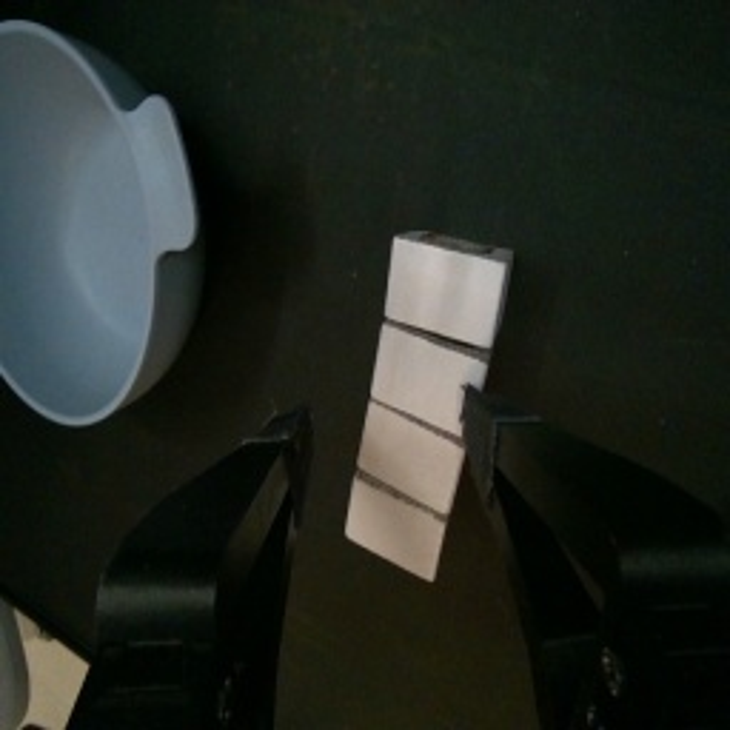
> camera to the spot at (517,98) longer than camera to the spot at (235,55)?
No.
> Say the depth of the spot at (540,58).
15.4 centimeters.
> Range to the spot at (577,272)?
16.1 centimeters.
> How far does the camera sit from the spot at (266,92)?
19.4 centimeters.
